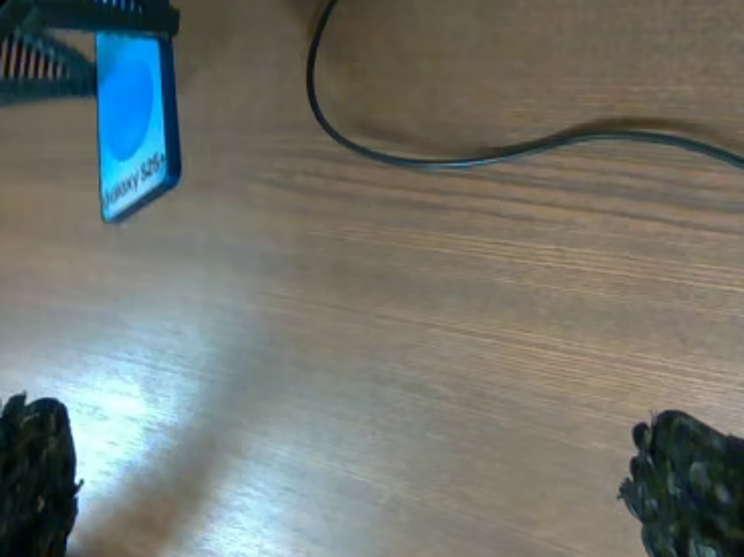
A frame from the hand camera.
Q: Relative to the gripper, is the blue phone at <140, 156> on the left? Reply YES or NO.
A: YES
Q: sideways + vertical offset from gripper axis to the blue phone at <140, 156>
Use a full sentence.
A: It's 117 millimetres left and 49 millimetres down in the gripper's frame.
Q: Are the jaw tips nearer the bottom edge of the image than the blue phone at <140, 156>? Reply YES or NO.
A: YES.
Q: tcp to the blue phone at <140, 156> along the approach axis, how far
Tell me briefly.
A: Close to 242 millimetres.
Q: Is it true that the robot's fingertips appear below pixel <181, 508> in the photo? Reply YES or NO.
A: NO.
